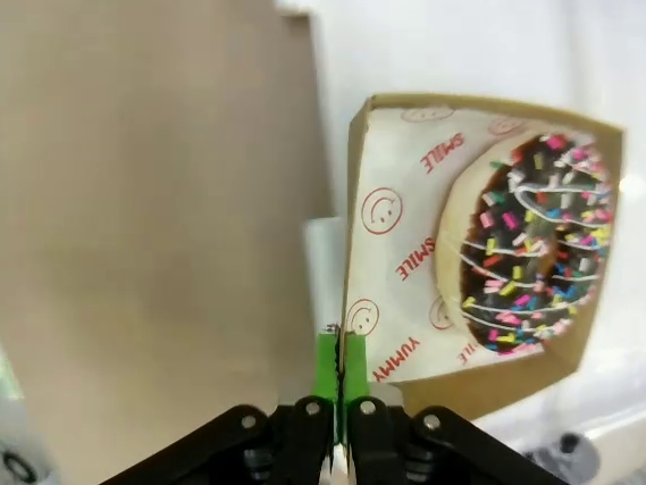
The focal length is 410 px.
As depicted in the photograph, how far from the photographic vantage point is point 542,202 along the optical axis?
0.428 feet

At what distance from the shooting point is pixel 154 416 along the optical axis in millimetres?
230

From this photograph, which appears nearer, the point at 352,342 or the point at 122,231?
the point at 352,342

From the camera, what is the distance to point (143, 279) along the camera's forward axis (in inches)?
7.99

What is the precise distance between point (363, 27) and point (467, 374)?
169 mm

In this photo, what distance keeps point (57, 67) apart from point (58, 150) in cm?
4.5

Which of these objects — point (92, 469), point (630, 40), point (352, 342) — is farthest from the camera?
point (92, 469)

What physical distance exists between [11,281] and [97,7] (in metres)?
0.170

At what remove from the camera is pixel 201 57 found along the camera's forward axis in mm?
170

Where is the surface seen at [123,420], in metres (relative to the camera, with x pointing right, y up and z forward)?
(-0.130, -0.117, 0.233)

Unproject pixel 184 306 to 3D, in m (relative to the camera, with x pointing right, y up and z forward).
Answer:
(-0.072, -0.033, 0.206)

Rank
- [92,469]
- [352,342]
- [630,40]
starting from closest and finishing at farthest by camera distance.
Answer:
1. [352,342]
2. [630,40]
3. [92,469]

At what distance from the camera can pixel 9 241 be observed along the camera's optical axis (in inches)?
7.83

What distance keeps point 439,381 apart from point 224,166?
0.472 ft

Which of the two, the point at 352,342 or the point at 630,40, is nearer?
the point at 352,342

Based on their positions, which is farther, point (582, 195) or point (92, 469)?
point (92, 469)

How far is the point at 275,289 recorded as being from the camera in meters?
0.202

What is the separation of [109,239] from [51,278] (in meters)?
0.052

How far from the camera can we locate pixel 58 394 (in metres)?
0.230

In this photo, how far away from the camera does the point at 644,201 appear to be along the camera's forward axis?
0.599ft

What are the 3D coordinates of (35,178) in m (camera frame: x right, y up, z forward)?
(-0.157, 0.035, 0.188)

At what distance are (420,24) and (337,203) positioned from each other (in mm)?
91

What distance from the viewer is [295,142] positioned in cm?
18.1
